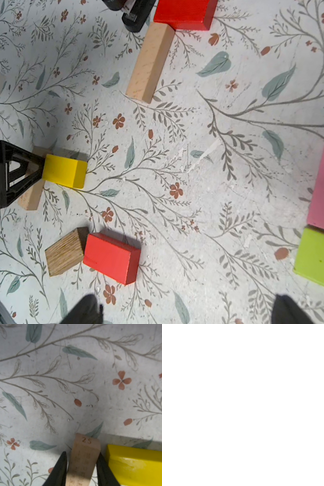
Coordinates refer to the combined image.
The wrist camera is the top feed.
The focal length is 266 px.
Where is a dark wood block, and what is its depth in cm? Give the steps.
Location: (67, 252)
Edges: (60, 238), (77, 264)
Size in pixels = sqrt((77 - 60)^2 + (264 - 238)^2) = 31 px
Actual size ≈ 3.4 cm
Distance = focal length * actual size / size in pixels = 266 * 3.4 / 31 = 29.2 cm
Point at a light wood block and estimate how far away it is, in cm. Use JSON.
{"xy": [151, 62], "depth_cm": 26.6}
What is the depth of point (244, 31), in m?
0.237
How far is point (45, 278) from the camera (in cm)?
31.9
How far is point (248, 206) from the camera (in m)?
0.214
